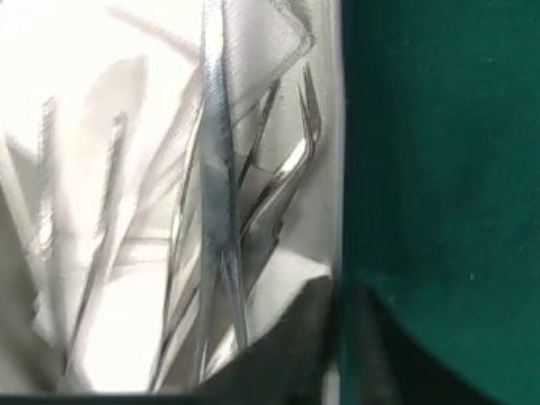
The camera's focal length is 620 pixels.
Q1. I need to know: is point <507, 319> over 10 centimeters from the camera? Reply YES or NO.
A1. YES

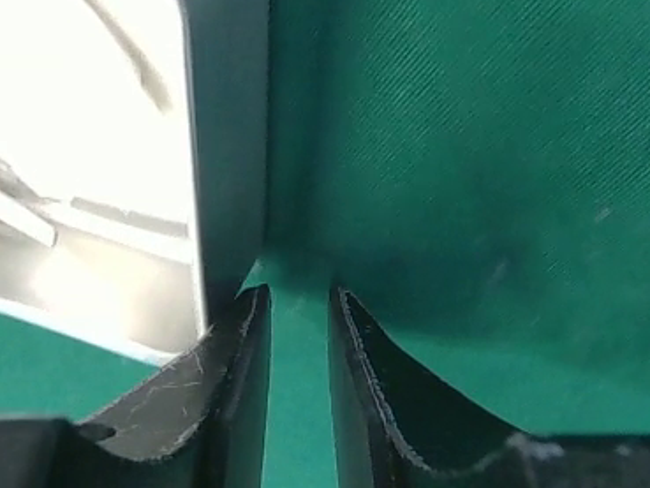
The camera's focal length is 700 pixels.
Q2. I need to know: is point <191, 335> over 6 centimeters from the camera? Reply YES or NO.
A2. YES

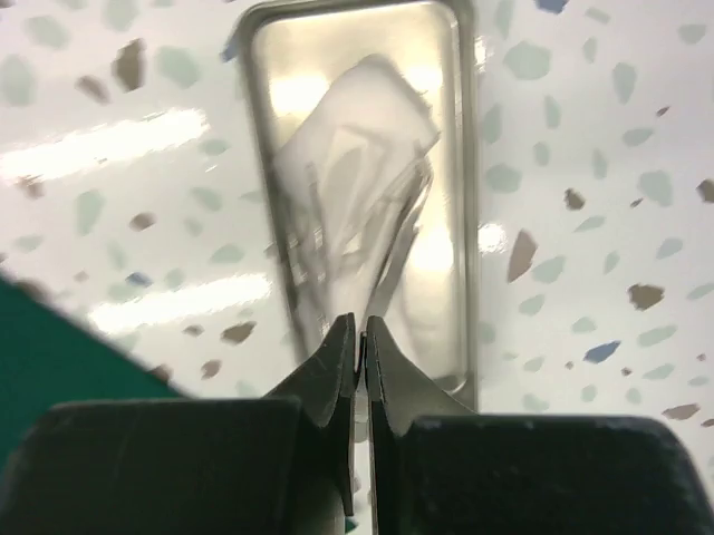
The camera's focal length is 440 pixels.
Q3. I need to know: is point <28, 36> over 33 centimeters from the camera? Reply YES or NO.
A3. NO

